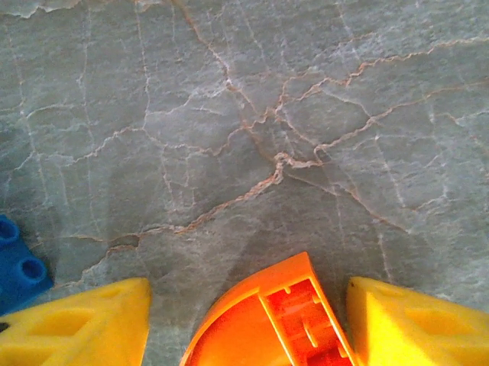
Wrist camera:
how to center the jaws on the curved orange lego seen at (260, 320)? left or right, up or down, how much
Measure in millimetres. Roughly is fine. right 3 mm / down 5 mm
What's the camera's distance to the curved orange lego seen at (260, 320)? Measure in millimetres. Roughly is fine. approximately 90 mm
